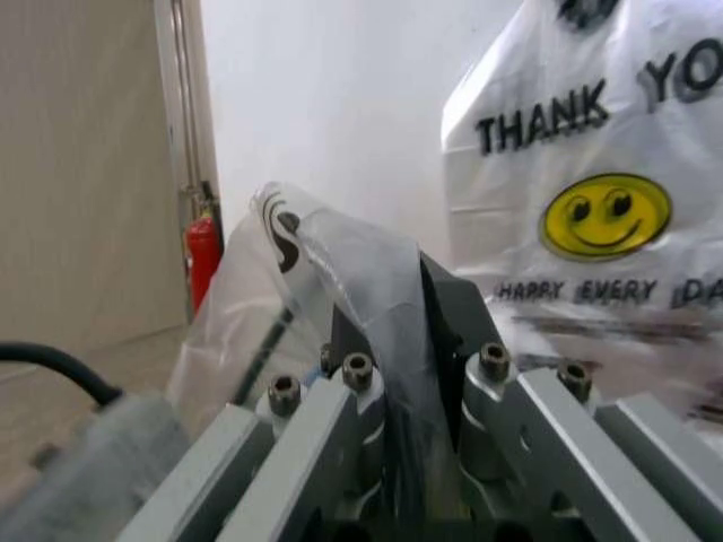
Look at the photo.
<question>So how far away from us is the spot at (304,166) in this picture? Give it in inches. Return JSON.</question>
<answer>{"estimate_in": 27.0}</answer>
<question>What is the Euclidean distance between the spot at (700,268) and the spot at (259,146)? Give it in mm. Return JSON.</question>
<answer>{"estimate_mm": 705}</answer>
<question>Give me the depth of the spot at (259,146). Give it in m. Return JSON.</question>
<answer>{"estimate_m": 0.766}</answer>
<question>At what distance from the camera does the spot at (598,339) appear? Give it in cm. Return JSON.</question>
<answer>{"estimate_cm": 36.8}</answer>
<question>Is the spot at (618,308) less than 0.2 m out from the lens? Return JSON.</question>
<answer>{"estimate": false}</answer>
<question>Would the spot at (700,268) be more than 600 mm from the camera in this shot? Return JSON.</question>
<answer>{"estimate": false}</answer>
